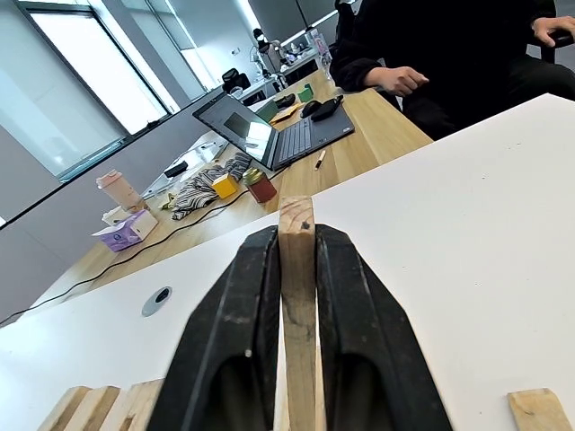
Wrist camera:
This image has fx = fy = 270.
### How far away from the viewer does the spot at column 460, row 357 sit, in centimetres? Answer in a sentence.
Along the camera's viewing axis, the spot at column 460, row 357 is 20.1 centimetres out.

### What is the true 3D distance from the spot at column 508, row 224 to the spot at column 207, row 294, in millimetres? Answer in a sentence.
From the spot at column 508, row 224 to the spot at column 207, row 294 it is 307 millimetres.

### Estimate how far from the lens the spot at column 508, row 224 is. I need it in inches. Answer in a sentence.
The spot at column 508, row 224 is at a depth of 10.5 inches.

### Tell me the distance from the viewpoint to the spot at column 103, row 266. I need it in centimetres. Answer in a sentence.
Measured from the camera, the spot at column 103, row 266 is 80.9 centimetres away.

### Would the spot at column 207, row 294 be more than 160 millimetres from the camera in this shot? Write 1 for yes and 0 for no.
0

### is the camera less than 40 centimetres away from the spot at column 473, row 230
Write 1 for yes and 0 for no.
1

